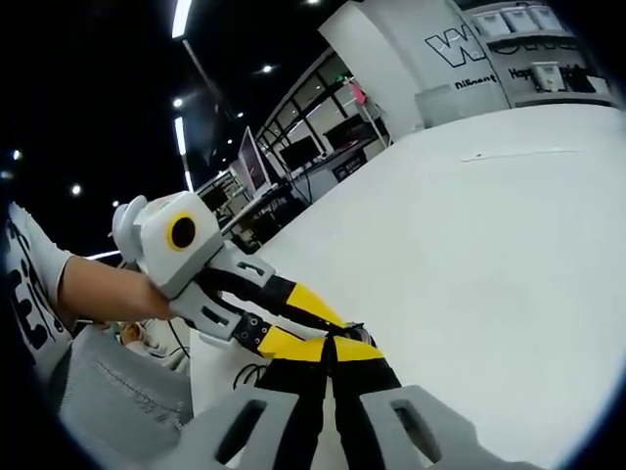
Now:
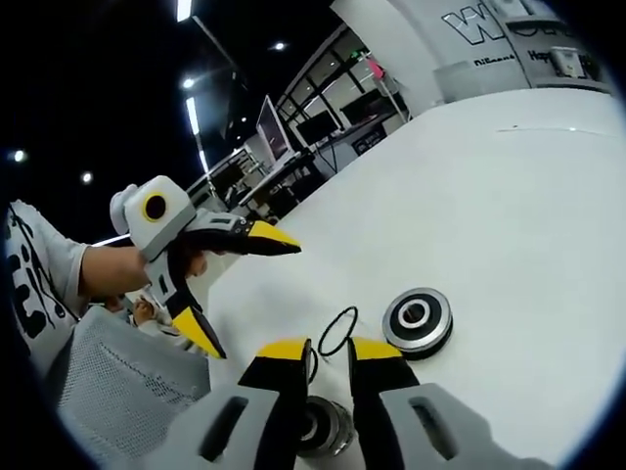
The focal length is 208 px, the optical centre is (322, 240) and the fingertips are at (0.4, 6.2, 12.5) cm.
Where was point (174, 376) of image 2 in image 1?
[162, 393]
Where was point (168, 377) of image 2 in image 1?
[157, 393]
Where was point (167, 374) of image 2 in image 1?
[156, 391]
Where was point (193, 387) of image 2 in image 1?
[180, 402]
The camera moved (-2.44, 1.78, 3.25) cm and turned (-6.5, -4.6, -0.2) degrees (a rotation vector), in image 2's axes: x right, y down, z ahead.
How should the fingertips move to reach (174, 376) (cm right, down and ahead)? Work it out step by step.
In image 1: (162, 393)
Lens distortion: too large to triangulate
Estimated depth ≈ 15.8 cm
Right of the camera ≈ -17.5 cm
Down from the camera ≈ 16.1 cm
Offset = (right, down, depth) - fingertips = (-17.5, 16.1, 15.8) - (0.4, 6.2, 12.5) = (-17.9, 9.9, 3.3) cm
Between the fingers? no
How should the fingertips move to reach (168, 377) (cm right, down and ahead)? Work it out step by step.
In image 1: (157, 393)
Lens distortion: too large to triangulate
Estimated depth ≈ 15.0 cm
Right of the camera ≈ -17.9 cm
Down from the camera ≈ 15.9 cm
Offset = (right, down, depth) - fingertips = (-17.9, 15.9, 15.0) - (0.4, 6.2, 12.5) = (-18.3, 9.7, 2.5) cm
Between the fingers? no
